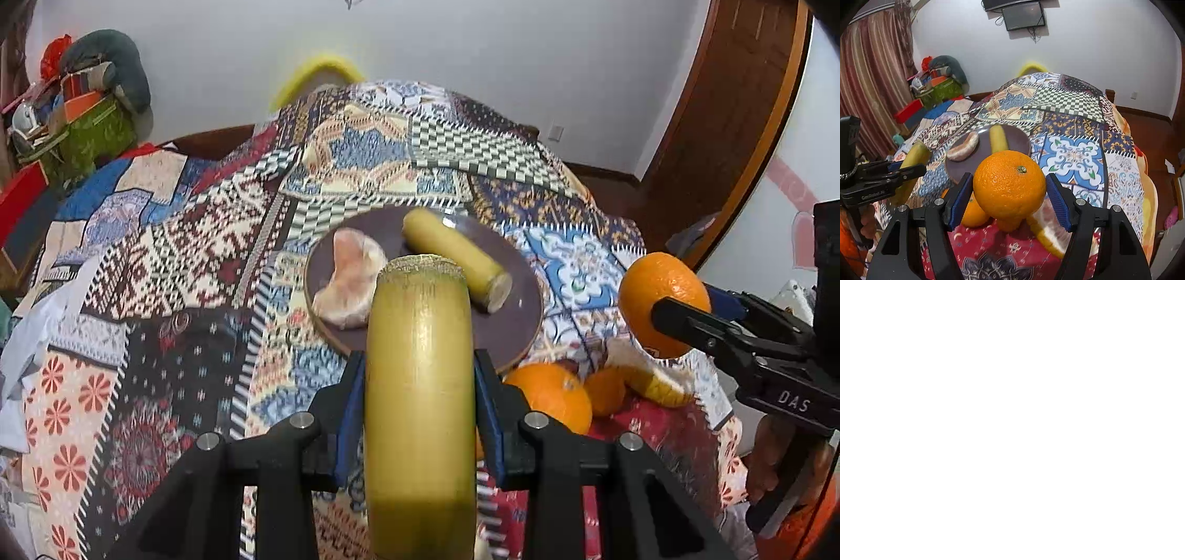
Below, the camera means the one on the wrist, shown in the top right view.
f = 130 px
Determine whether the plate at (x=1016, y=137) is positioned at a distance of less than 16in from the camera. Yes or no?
yes
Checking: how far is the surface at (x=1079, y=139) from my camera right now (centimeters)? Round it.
27cm
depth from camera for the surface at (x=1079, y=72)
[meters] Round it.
1.11m
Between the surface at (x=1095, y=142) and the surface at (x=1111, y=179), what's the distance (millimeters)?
102mm
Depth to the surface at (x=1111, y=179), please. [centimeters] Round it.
18cm
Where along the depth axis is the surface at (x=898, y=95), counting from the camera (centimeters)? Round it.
122cm
